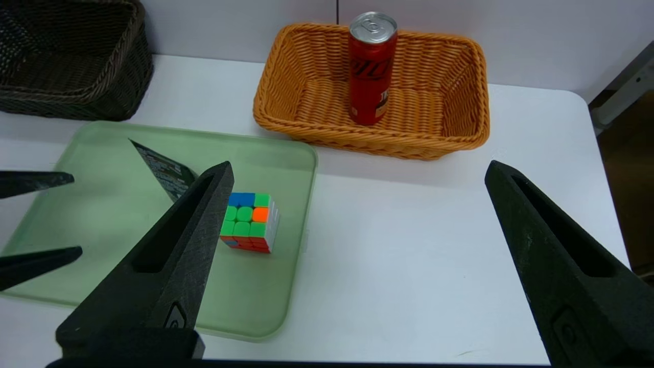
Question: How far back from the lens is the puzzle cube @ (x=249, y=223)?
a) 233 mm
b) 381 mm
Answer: b)

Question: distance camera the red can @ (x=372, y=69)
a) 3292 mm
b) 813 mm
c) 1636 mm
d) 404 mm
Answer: d)

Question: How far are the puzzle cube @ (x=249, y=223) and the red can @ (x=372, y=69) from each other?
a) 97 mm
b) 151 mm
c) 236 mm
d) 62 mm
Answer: c)

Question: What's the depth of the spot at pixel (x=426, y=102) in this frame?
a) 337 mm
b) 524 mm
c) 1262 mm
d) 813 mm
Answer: b)

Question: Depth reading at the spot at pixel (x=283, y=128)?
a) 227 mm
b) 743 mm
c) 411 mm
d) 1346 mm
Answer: c)

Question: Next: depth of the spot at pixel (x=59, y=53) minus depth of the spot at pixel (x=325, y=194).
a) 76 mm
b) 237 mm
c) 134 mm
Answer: c)

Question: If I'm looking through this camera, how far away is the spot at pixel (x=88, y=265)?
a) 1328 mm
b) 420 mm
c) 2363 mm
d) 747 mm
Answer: b)

